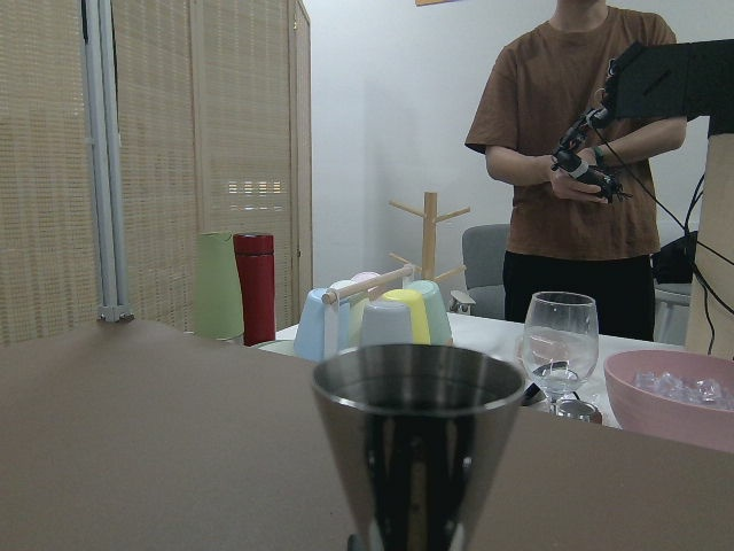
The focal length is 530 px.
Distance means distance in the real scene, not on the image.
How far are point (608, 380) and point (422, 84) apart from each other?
2.132m

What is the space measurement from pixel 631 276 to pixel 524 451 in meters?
1.139

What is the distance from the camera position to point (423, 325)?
28.36 inches

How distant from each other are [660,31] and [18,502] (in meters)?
1.560

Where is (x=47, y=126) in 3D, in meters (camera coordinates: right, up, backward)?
(-0.679, 0.322, -1.128)

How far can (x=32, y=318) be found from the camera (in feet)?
3.783

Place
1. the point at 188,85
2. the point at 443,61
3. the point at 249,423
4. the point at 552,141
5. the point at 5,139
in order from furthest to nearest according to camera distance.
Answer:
the point at 443,61, the point at 188,85, the point at 552,141, the point at 5,139, the point at 249,423

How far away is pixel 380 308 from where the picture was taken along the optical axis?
0.645m

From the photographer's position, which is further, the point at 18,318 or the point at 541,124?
the point at 541,124

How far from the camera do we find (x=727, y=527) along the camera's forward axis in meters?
0.331

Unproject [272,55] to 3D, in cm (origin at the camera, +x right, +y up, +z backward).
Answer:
(-31.4, 73.5, -175.9)

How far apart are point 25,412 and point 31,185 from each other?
0.817 meters

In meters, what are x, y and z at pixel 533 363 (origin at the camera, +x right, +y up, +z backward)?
(0.170, -0.087, -0.548)

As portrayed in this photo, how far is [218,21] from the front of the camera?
61.43 inches

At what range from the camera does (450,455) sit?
13.5 centimetres

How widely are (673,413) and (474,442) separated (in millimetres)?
502

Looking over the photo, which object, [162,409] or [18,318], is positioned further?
[18,318]

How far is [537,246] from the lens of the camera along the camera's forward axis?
144.5 centimetres

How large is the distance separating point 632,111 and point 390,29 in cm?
181.2

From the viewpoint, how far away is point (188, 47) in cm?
147.2

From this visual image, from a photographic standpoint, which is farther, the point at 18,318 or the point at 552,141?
the point at 552,141

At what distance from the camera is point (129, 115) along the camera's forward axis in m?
1.282

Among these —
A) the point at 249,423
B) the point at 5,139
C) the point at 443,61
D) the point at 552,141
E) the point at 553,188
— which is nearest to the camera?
the point at 249,423
